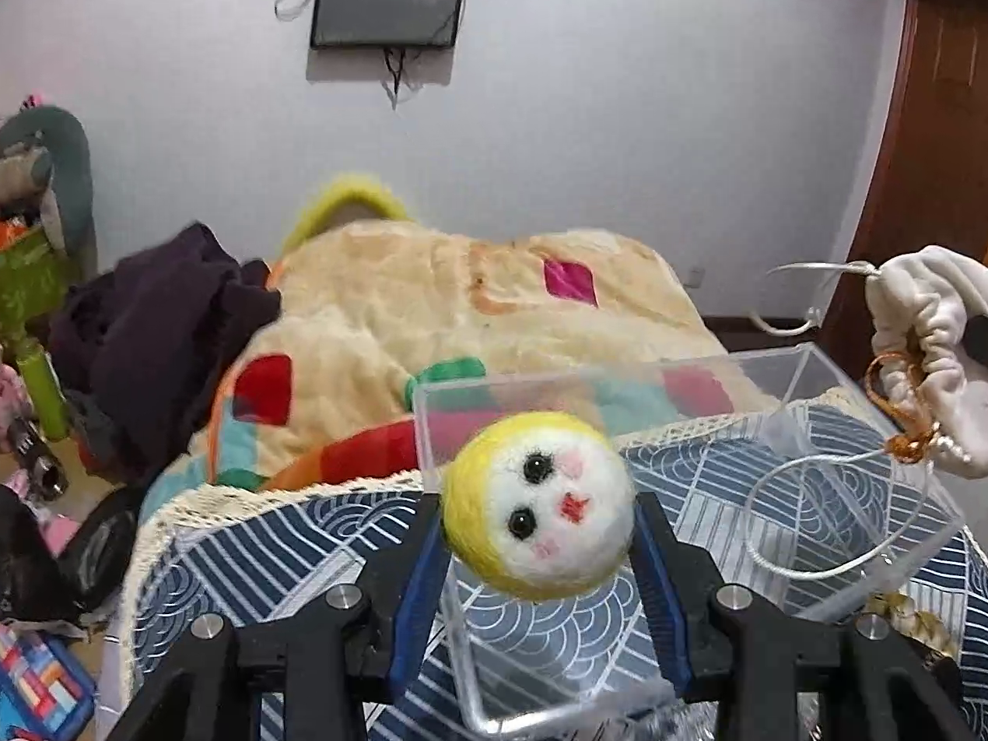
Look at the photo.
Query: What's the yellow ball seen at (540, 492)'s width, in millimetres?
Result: 44 mm.
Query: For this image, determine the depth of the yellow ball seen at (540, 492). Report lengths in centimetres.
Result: 9.9 cm.
